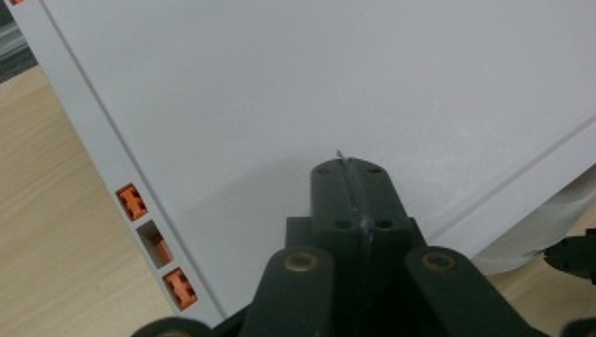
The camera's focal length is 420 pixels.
1. Based on this photo, what's the distance between the point at 165,229 and the point at 120,264? (Unit: m) No need to be exact.
0.17m.
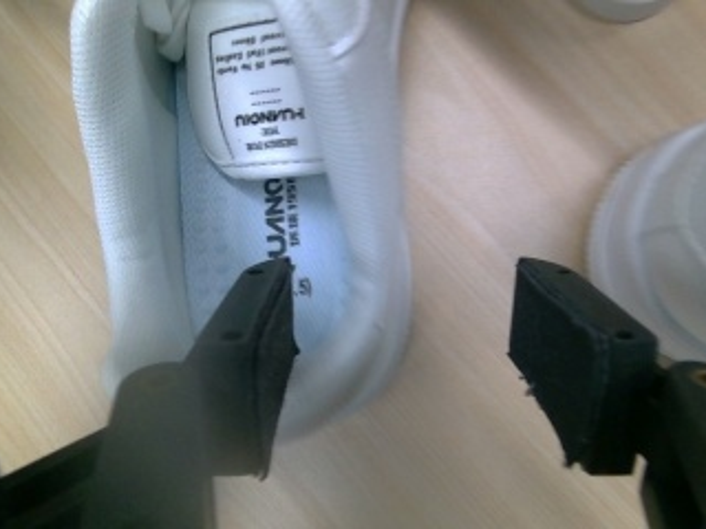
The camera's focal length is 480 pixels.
2. Based on this photo, what's the distance between the point at 243,391 and the point at 471,131? (Unit: m) No need to be exact.
0.15m.
